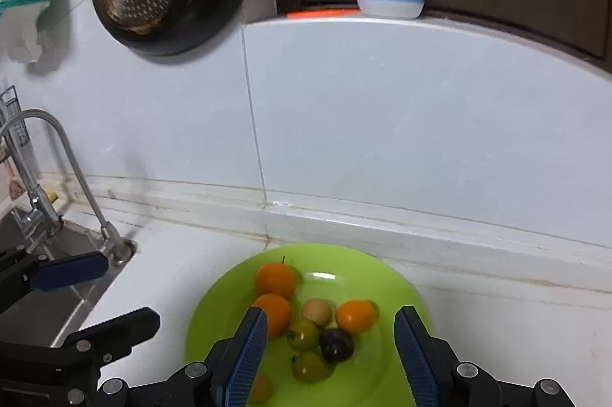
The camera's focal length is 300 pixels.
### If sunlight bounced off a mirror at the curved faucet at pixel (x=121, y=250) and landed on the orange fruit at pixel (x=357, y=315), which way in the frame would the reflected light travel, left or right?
right

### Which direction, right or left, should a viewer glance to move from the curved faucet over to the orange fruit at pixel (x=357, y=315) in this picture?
right

